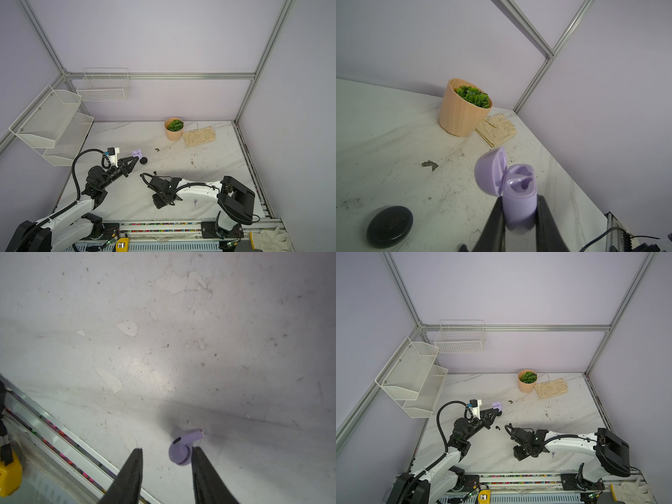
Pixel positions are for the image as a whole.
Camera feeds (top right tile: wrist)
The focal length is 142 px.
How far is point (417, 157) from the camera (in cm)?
31.2
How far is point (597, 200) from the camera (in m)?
0.709
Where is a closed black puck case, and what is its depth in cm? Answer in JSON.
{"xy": [389, 227], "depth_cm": 19.5}
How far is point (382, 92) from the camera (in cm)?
38.3
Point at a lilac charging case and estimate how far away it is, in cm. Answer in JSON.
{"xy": [519, 196], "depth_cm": 7.6}
